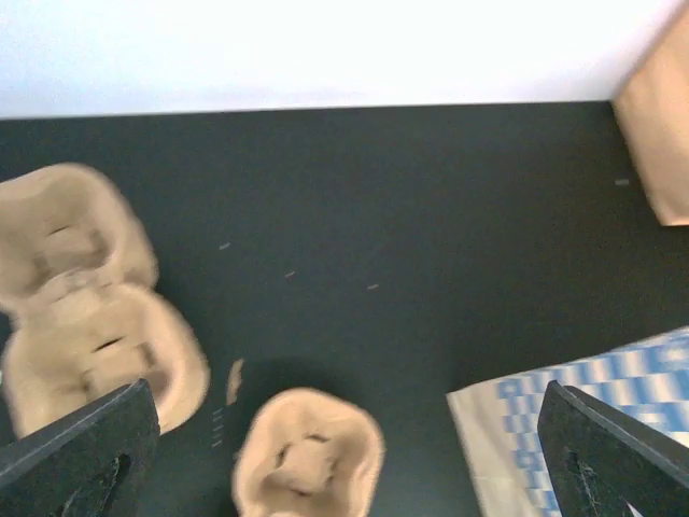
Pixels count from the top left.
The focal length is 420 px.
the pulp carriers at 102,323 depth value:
12.1 inches
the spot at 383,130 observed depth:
21.1 inches
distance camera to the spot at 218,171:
19.1 inches
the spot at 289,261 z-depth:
17.7 inches
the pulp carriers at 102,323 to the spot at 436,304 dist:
12.2 inches
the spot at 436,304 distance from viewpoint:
17.7 inches
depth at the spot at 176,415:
11.8 inches
